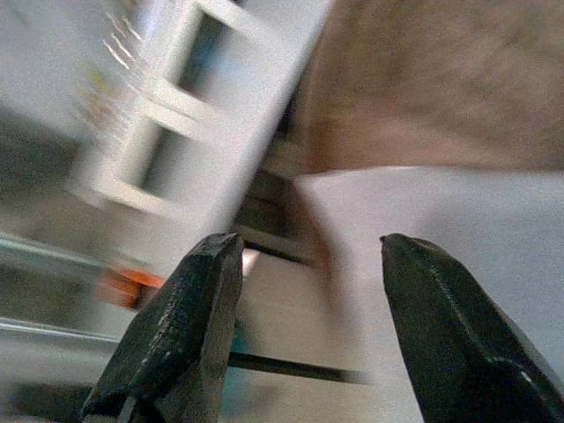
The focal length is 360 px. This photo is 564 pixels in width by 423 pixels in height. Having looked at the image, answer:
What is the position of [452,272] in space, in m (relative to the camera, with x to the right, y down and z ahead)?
(0.035, 0.013, 0.076)

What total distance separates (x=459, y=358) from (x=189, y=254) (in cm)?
5.9

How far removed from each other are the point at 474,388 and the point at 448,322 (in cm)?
1.1

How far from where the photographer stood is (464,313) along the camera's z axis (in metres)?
0.07

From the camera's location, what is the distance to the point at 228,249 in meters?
0.09

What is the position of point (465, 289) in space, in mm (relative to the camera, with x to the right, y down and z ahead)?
(35, 15, 71)

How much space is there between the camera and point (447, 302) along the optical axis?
0.225 feet

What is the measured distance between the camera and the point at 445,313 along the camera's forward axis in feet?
0.22

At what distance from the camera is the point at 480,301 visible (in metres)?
0.07

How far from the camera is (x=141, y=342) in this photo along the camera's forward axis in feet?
0.20

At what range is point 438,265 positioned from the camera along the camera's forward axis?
0.254 ft

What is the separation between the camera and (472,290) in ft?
0.23

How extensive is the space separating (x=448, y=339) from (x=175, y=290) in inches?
2.04

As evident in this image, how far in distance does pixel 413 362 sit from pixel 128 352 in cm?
6.0

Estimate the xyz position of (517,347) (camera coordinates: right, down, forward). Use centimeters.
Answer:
(3.8, 2.2, 6.0)

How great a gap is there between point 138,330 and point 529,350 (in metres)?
0.07

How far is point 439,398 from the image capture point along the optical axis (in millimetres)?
70
